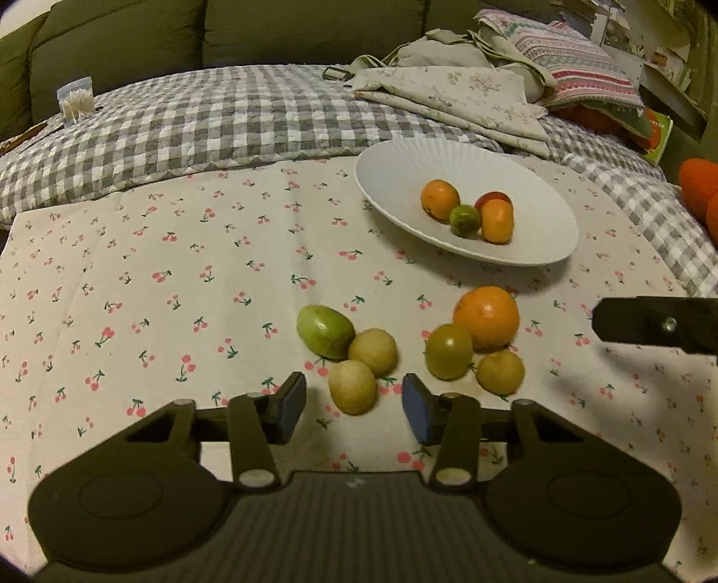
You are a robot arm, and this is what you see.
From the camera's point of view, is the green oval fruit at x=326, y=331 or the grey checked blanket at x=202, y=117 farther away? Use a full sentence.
Of the grey checked blanket at x=202, y=117 and the green oval fruit at x=326, y=331, the camera is farther from the grey checked blanket.
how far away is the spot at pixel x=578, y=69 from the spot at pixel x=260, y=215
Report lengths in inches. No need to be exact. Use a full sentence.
A string stretched from the spot at pixel x=260, y=215 to the spot at pixel x=578, y=69 would measure 27 in.
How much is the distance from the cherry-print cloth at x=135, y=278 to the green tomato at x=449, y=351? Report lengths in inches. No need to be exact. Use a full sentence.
The vector from the cherry-print cloth at x=135, y=278 to the green tomato at x=449, y=351 has a length of 9 in.
